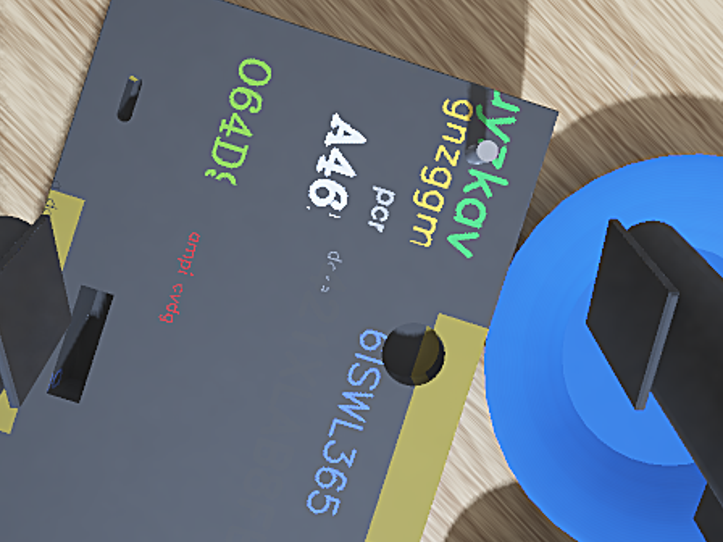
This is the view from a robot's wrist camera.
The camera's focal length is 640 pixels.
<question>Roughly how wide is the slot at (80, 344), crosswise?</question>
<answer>approximately 1cm</answer>
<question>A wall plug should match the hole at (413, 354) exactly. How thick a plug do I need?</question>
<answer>approximately 2cm</answer>
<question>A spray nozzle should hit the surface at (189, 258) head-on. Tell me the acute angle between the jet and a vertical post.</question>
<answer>approximately 0°</answer>
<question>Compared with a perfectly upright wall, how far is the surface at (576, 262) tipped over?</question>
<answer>approximately 64°</answer>
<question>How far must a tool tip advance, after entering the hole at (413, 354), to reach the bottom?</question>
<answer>approximately 1cm</answer>
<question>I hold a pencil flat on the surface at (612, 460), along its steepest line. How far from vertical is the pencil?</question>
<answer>approximately 61°</answer>
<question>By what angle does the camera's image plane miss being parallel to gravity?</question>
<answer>approximately 83°</answer>
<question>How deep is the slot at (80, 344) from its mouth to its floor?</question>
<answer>approximately 2cm</answer>
